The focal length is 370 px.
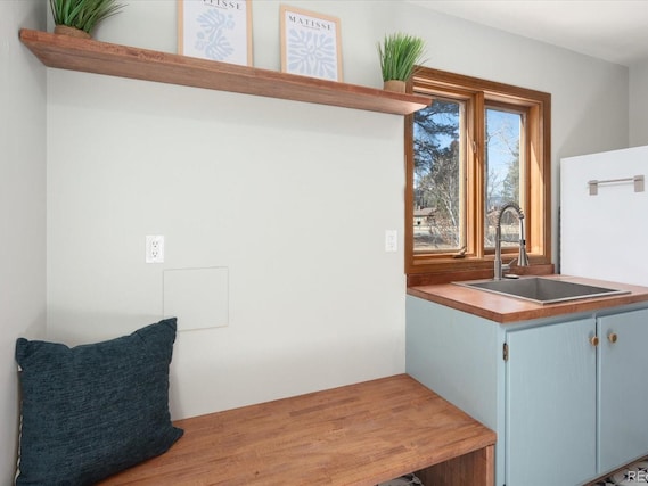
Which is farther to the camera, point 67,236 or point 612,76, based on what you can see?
point 612,76

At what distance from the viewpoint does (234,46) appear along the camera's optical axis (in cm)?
159

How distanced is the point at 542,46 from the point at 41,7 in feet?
8.97

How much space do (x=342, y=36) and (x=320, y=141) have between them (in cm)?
56

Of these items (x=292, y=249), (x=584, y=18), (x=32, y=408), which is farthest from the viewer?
(x=584, y=18)

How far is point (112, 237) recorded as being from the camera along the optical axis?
57.4 inches

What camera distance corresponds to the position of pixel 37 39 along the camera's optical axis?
1147 millimetres

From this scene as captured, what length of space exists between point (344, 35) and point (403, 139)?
0.60 m

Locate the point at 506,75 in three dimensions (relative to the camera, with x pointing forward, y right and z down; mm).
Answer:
(2281, 1159, -1063)

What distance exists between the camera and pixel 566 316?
156 cm

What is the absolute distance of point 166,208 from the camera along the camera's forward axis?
1.53 m

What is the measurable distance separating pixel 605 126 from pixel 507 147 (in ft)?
2.96

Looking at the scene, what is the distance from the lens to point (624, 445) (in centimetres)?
170

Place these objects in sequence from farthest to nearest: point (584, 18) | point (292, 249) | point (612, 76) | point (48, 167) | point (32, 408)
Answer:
1. point (612, 76)
2. point (584, 18)
3. point (292, 249)
4. point (48, 167)
5. point (32, 408)

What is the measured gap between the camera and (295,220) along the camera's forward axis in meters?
1.74

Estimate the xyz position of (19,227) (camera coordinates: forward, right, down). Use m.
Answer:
(1.14, -0.92, -0.05)

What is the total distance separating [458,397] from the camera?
1.60 m

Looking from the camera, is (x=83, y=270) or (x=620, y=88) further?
(x=620, y=88)

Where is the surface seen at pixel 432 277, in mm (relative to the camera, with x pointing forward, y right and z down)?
(2039, 612, 192)

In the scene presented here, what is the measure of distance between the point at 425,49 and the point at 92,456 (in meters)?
2.32

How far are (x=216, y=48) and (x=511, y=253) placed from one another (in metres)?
2.11

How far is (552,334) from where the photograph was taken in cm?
150

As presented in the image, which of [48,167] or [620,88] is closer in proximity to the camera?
[48,167]
